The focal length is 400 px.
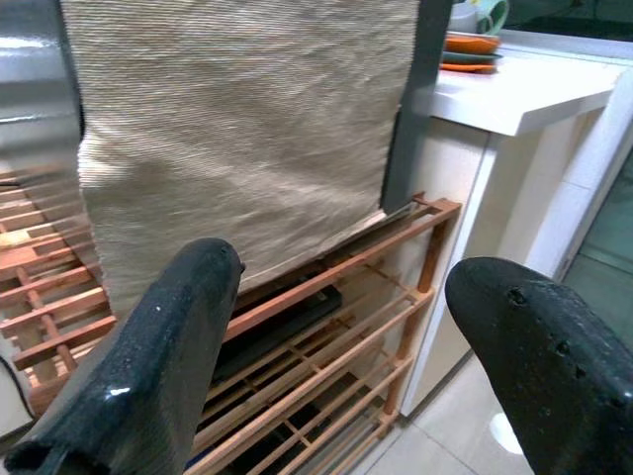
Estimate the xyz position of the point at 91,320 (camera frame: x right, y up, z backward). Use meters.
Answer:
(-0.214, -0.082, -0.378)

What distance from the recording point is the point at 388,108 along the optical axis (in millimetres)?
408

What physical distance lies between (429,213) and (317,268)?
252 millimetres

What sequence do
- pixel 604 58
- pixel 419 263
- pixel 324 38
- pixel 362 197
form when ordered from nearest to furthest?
1. pixel 324 38
2. pixel 362 197
3. pixel 419 263
4. pixel 604 58

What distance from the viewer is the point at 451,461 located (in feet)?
2.803

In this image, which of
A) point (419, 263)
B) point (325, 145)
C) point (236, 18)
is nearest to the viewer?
point (236, 18)

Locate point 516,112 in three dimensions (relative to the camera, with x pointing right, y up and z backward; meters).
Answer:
(0.265, 0.161, -0.513)

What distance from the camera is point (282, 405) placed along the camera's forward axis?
48.0 centimetres

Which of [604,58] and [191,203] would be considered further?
[604,58]

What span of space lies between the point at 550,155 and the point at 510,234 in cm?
17.4

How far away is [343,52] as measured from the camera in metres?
0.330

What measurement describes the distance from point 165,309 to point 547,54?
3.578ft

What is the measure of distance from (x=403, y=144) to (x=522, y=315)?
1.372 feet

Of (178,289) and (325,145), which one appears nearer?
(178,289)

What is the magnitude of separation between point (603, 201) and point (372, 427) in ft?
2.538

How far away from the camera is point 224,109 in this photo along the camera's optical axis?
27.5 cm

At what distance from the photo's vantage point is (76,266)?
16.73 inches

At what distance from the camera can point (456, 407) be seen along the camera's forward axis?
0.948m

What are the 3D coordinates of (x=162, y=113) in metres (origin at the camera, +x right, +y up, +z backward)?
(-0.096, 0.077, -0.249)

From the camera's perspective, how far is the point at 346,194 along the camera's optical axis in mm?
416

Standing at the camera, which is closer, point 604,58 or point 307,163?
point 307,163

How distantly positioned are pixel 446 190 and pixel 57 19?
546mm

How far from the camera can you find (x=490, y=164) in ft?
1.883
